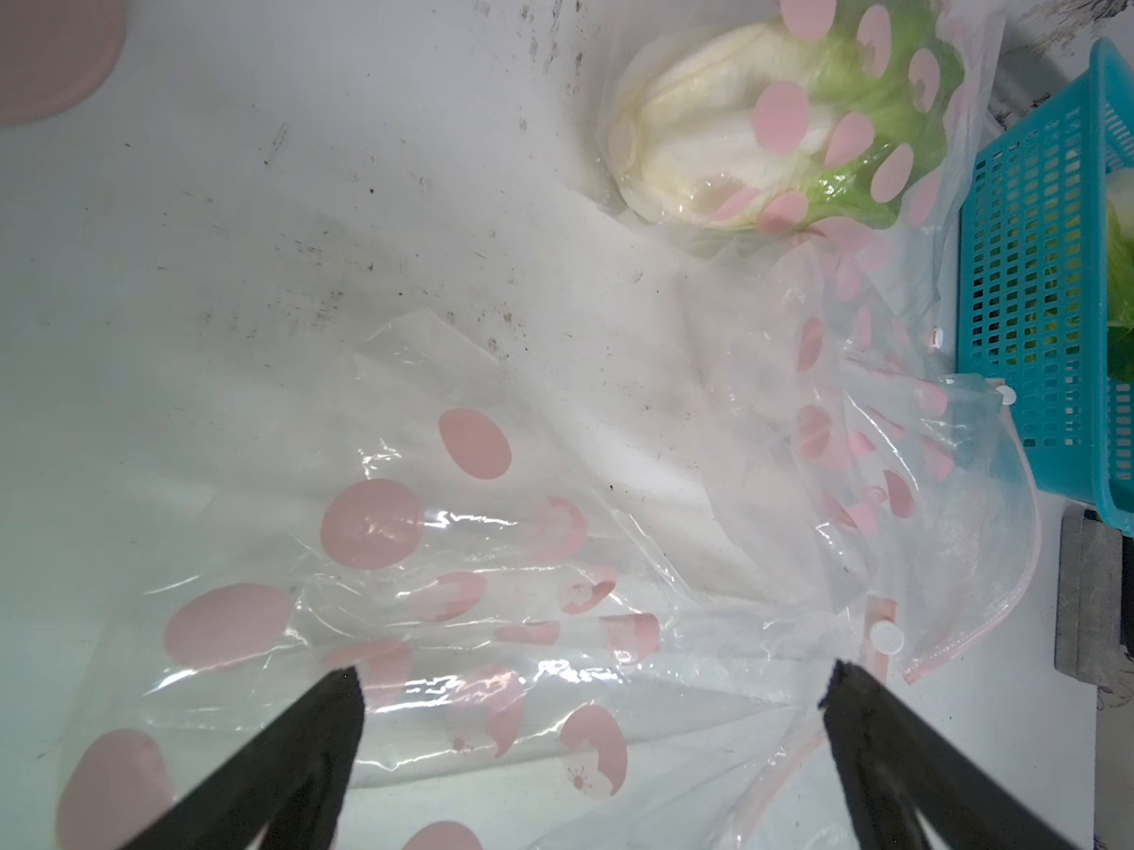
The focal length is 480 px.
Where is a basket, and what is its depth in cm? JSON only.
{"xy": [1055, 164], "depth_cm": 37.4}
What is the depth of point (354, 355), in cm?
19.8
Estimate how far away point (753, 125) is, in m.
0.204
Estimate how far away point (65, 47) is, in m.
0.149
